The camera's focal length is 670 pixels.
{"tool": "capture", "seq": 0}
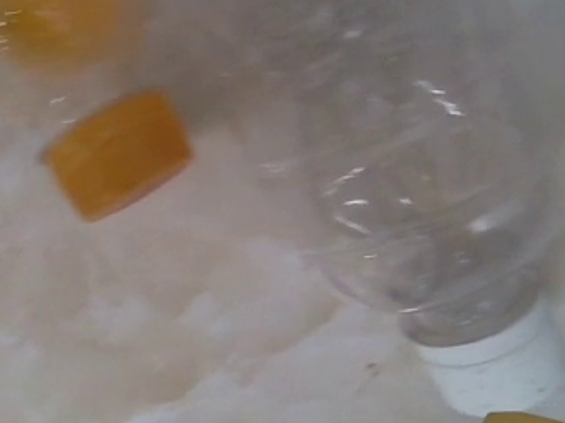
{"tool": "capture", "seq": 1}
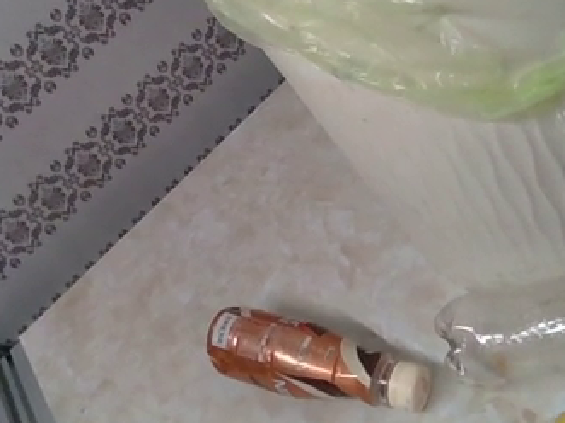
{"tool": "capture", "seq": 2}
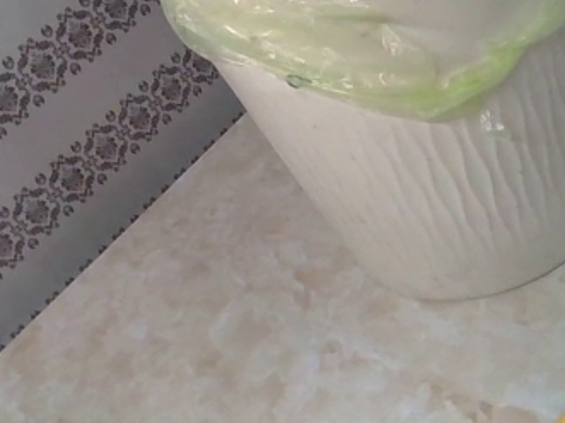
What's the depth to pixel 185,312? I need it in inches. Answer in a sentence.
The camera is 25.8 inches from pixel 185,312.
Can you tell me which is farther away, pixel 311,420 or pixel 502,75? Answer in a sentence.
Pixel 311,420 is farther.
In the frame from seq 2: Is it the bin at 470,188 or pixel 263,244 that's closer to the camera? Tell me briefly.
Closer: the bin at 470,188
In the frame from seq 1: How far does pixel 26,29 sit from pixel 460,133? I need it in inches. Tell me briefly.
21.3 inches
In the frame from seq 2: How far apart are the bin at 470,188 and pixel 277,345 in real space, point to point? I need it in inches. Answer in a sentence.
That's roughly 8.8 inches.
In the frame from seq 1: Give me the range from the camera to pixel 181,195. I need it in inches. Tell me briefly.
Roughly 31.1 inches.
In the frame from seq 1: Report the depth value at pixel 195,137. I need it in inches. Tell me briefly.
Approximately 34.5 inches.
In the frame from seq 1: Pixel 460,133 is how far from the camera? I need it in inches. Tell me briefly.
Estimated at 14.1 inches.
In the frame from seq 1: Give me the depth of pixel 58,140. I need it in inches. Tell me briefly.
Close to 30.7 inches.
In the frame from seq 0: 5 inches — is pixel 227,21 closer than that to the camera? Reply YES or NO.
NO.
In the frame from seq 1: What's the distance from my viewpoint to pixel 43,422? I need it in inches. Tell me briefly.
Depth: 25.8 inches.
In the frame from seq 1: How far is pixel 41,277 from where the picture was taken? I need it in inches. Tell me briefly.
Estimated at 32.6 inches.
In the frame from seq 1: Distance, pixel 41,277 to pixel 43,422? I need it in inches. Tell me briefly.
Close to 8.8 inches.
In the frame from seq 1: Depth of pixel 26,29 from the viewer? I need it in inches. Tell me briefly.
Roughly 28.1 inches.
